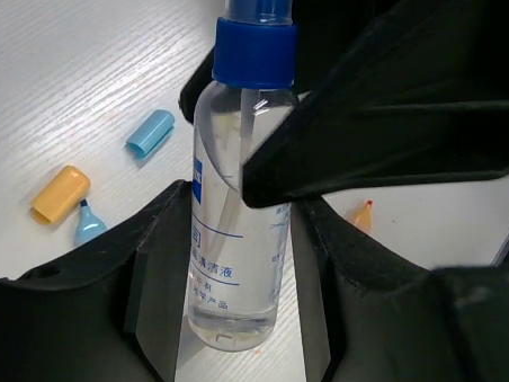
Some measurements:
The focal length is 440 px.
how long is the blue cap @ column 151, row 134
42 mm
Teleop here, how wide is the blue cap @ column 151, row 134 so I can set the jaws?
23 mm
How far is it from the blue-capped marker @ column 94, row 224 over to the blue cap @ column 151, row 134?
80 mm
